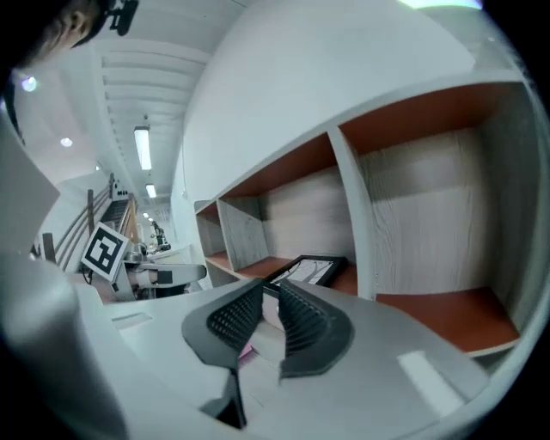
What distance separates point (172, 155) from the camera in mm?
2217

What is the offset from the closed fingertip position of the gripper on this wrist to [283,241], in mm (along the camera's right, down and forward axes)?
(33, 17, 253)

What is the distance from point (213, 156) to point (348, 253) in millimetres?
723

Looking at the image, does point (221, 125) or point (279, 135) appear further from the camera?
point (221, 125)

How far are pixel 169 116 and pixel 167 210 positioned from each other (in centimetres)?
495.0

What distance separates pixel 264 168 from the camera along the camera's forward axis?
190mm

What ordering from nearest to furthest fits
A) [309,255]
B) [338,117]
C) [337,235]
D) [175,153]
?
[338,117] → [337,235] → [309,255] → [175,153]

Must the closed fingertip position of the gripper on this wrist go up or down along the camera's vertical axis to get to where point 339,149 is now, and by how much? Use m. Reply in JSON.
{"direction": "up", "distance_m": 0.118}

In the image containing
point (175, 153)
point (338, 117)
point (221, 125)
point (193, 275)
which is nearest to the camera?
point (338, 117)

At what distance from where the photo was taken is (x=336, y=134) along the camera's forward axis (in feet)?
0.353

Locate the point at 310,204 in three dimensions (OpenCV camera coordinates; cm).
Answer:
(8.2, -2.9, 28.2)

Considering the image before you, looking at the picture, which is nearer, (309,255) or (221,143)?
(309,255)

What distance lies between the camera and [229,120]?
1.524 feet

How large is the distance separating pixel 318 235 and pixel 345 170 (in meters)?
0.193

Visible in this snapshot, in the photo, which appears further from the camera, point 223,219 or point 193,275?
point 223,219

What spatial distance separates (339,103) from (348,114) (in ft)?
0.550

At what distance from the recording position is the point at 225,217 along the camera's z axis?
1.083 feet

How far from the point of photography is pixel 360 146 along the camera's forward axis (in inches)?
6.07

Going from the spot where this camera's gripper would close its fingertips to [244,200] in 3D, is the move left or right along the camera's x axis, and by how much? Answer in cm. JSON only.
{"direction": "left", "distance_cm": 8.0}

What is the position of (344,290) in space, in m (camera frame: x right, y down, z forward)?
(0.104, 0.110, 0.163)

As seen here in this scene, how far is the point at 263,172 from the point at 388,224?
0.231 metres

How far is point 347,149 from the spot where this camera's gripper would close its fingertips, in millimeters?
143

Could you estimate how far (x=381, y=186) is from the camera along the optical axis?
177 mm

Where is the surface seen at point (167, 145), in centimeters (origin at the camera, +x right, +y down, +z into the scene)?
(-201.3, -134.7, 185.5)

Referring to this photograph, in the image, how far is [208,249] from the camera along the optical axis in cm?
55.5

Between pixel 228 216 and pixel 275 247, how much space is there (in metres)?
0.165

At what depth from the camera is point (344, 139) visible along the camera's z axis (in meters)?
0.109
